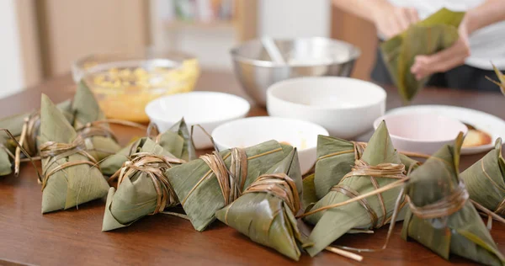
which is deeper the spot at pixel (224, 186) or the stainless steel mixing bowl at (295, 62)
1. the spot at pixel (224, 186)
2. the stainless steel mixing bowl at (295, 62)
2
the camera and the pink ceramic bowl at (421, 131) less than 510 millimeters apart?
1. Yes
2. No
2
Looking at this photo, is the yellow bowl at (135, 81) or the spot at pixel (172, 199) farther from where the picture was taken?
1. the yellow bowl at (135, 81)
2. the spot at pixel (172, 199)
1
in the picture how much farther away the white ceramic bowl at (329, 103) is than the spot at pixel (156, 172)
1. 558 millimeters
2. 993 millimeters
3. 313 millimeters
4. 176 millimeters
3
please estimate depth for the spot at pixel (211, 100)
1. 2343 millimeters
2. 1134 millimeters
2
